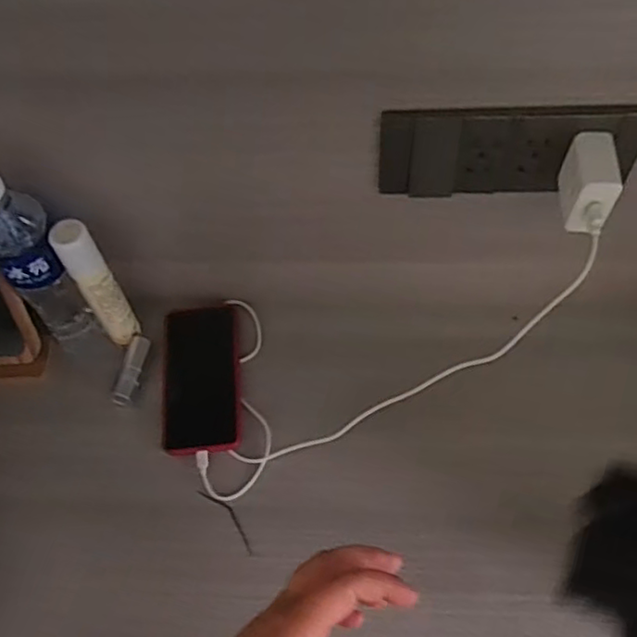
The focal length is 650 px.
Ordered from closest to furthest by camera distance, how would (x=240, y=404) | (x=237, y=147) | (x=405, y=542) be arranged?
(x=405, y=542), (x=240, y=404), (x=237, y=147)

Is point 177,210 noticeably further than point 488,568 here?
Yes

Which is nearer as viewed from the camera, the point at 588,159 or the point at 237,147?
the point at 588,159

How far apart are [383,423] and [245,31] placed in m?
0.39

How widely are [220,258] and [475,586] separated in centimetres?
41.3

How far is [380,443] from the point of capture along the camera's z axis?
0.59 m

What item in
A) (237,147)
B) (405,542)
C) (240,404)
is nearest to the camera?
(405,542)

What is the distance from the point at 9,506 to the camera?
57.6 cm

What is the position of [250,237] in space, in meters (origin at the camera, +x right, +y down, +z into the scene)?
(-0.071, -0.078, 0.706)

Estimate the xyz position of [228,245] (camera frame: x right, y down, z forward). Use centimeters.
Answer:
(-9.5, -7.0, 70.6)

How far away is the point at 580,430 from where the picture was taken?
1.900 feet

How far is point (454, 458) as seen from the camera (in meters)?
0.58

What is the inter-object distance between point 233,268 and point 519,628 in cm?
44.9

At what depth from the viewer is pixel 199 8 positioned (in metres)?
0.66

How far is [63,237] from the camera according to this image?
1.833 ft

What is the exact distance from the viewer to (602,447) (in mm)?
571

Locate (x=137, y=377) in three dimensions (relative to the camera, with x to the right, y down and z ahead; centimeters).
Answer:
(-18.2, 6.3, 65.1)

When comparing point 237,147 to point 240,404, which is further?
point 237,147

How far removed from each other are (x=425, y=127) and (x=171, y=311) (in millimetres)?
323

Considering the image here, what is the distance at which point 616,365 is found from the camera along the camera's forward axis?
22.86 inches

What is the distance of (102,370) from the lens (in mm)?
650

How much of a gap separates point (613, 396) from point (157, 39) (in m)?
0.52

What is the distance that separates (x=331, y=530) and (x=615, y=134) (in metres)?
0.39
